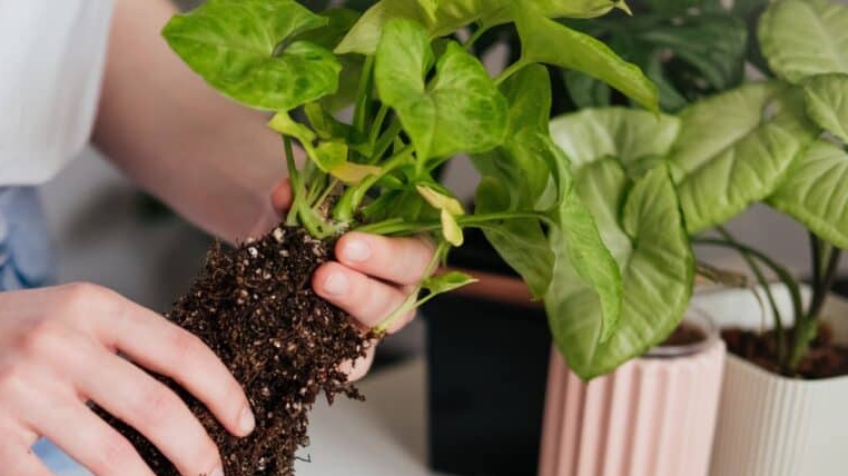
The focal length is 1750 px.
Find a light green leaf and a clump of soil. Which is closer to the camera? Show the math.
Light green leaf: pixel (640, 268), depth ≈ 82.5 cm
Clump of soil: pixel (276, 387), depth ≈ 74.4 cm
Compare the depths: 74.4 < 82.5
Answer: clump of soil
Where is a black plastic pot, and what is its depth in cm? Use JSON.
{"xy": [485, 377], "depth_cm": 97.6}
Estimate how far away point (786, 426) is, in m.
0.895
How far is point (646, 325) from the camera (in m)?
0.807
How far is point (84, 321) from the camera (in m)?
0.695
